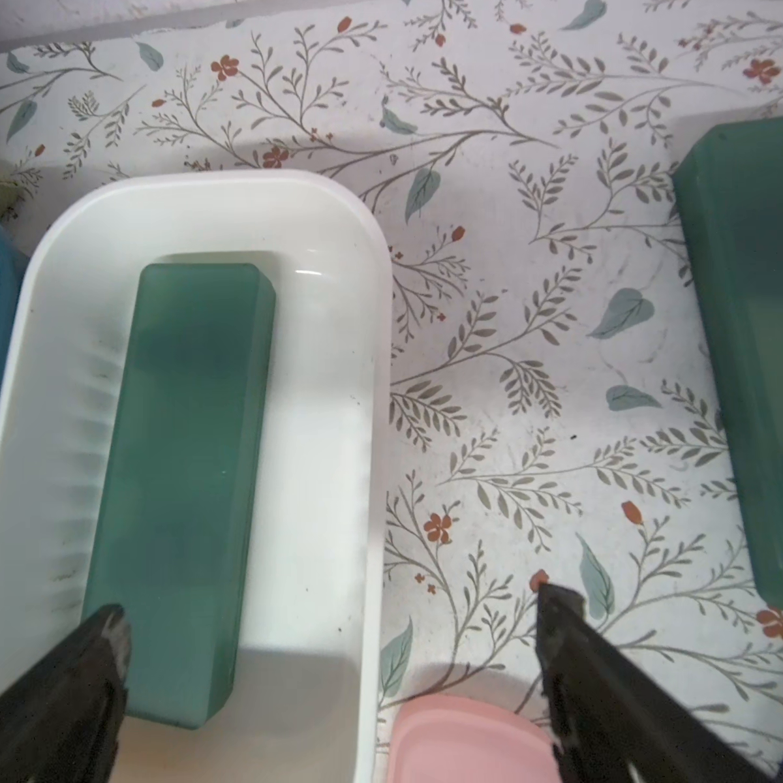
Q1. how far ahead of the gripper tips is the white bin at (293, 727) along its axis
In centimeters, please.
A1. Roughly 5.2 cm.

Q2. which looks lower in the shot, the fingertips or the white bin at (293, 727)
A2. The white bin at (293, 727).

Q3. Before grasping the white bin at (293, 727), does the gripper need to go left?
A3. Yes.

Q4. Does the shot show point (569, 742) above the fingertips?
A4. No.

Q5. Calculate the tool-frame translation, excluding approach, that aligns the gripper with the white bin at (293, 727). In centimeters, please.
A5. Left: 2.0 cm and down: 13.5 cm.

